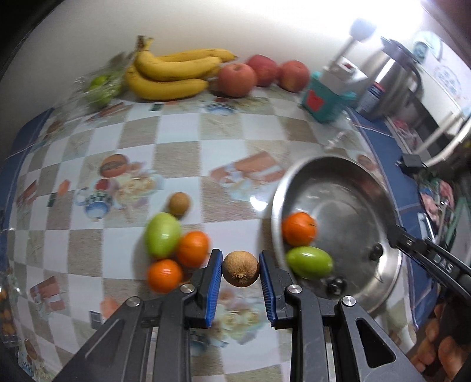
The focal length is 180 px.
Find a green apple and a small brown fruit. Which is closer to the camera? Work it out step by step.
Green apple: at (162, 230), depth ≈ 15.9 cm
Small brown fruit: at (241, 267), depth ≈ 10.5 cm
Depths: 10.5 < 15.9
Closer to the camera: small brown fruit
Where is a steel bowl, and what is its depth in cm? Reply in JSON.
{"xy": [352, 210], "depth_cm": 24.6}
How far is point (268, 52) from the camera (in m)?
0.31
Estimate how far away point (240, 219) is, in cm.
21.5
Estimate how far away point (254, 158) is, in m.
0.25
